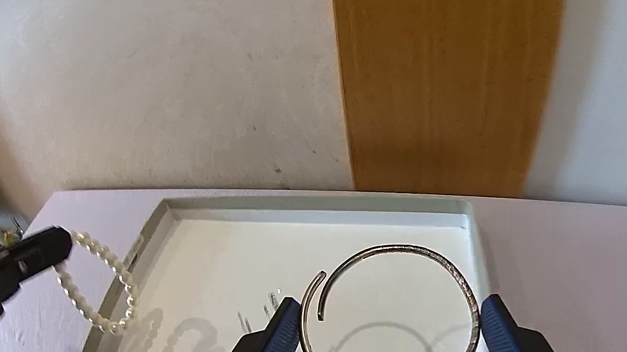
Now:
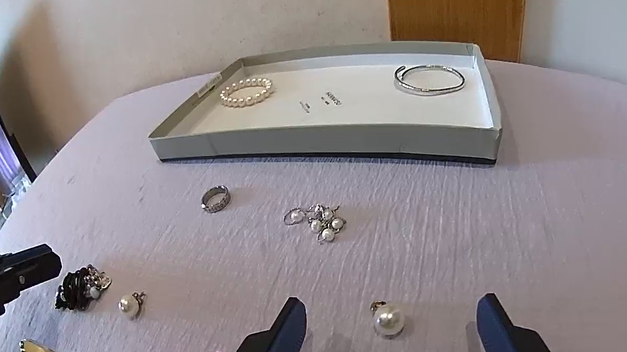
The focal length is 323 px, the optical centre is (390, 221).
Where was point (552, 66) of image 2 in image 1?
[558, 193]
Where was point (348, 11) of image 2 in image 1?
[291, 127]
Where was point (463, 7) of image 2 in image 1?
[450, 130]
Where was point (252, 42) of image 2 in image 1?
[179, 156]
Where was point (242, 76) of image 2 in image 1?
[169, 221]
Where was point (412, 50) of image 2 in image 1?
[379, 205]
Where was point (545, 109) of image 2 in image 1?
[552, 316]
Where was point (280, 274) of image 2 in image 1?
out of view
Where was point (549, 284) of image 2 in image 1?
out of view
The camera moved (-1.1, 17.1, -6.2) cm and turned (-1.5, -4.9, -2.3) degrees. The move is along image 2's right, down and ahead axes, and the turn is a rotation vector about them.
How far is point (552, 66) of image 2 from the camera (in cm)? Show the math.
Same point in image 1: (558, 193)
Lens distortion: too large to triangulate
Depth by eye ≈ 34.5 cm
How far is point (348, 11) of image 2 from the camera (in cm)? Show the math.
Same point in image 1: (291, 127)
Lens distortion: too large to triangulate
Depth by eye ≈ 34.6 cm
